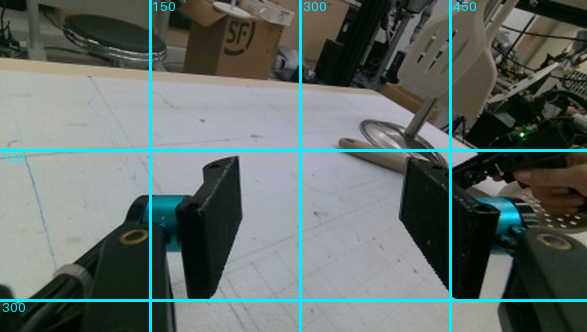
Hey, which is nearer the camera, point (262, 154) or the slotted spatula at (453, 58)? Point (262, 154).
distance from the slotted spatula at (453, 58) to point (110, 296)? 16.6 inches.
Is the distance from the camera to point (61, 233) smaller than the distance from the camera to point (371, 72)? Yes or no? Yes.
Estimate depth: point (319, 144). 14.4 inches.
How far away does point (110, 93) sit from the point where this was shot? 11.5 inches.
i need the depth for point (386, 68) 143.9 inches.
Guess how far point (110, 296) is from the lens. 2.0 inches.
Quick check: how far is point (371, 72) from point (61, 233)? 148.1 inches.
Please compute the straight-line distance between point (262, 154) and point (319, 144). 3.6 inches.
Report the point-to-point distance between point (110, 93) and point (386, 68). 148.9 inches.
